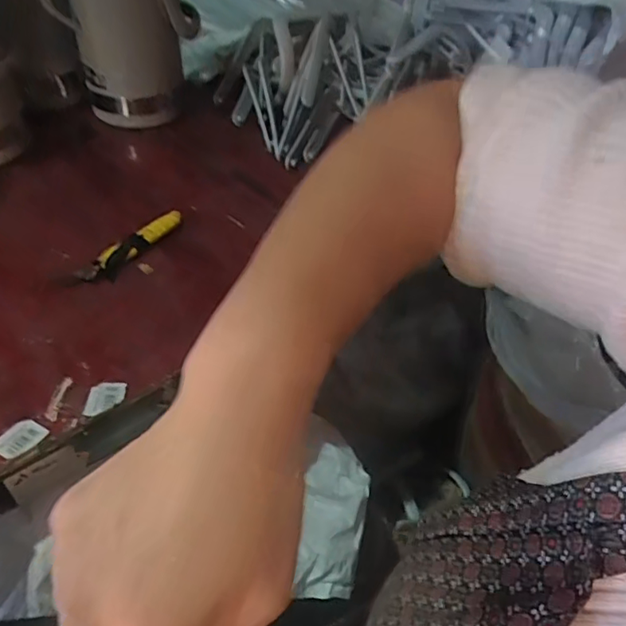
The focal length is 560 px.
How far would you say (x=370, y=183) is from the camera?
259mm

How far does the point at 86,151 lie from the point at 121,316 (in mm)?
334

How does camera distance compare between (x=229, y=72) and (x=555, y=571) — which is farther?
(x=229, y=72)

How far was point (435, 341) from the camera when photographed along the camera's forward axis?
3.568 ft

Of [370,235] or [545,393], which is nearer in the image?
[370,235]

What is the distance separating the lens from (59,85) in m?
0.823

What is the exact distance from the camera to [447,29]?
2.654ft

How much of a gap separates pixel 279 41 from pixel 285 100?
84 millimetres

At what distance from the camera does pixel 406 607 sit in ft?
0.825

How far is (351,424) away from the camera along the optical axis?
3.333 ft

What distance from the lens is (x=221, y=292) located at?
566 mm

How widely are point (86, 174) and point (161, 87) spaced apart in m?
0.179

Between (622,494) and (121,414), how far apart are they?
377 mm

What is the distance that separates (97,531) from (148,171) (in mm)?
587

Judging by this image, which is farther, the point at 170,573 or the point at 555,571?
the point at 555,571

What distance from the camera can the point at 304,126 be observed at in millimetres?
759

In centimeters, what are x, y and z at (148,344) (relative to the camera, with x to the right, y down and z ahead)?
(-15.0, 2.9, 51.2)

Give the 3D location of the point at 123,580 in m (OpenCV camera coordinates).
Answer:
(-0.056, 0.079, 0.166)

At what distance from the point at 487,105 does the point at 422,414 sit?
0.816 meters

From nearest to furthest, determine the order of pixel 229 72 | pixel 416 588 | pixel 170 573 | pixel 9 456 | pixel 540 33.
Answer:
pixel 170 573 < pixel 416 588 < pixel 9 456 < pixel 540 33 < pixel 229 72

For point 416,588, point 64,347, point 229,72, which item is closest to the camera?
point 416,588

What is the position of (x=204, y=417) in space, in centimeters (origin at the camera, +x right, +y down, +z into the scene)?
(-3.9, 3.7, 19.9)

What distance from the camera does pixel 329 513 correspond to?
685mm
